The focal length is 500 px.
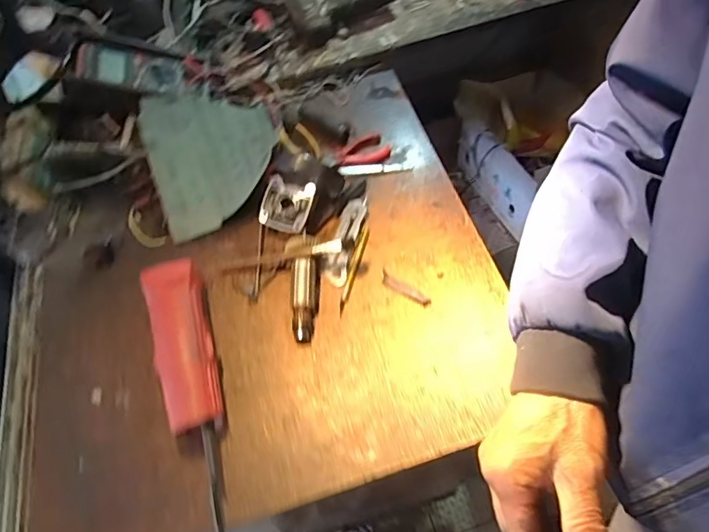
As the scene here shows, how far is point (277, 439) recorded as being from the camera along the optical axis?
1.807 feet

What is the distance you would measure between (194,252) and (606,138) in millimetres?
541

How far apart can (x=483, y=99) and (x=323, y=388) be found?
107.9 cm

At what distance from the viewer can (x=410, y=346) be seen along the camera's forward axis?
60.6 cm

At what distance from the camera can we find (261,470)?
1.725 feet

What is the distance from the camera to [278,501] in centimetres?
51.5

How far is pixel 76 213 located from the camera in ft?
2.433

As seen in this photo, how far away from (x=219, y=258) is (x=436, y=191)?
323mm

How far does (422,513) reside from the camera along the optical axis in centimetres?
116.7

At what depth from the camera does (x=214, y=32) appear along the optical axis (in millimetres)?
904

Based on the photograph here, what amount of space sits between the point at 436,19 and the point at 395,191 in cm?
39.1

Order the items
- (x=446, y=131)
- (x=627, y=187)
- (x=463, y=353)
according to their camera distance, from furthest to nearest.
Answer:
(x=446, y=131) → (x=463, y=353) → (x=627, y=187)

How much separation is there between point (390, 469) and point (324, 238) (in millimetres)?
307

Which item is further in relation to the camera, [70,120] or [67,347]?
[70,120]

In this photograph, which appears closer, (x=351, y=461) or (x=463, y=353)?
(x=351, y=461)

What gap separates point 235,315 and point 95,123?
40.1 cm

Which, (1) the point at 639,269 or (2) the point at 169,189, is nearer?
(1) the point at 639,269

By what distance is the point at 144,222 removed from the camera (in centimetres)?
73.3

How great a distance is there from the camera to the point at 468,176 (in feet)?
5.416

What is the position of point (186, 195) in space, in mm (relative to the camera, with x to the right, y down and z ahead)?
(-244, -103, 731)

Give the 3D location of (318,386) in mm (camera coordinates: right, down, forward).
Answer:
(-41, 141, 591)

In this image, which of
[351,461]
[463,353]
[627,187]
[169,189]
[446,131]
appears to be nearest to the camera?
[627,187]

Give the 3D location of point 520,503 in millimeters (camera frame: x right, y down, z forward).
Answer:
(104, 148, 313)
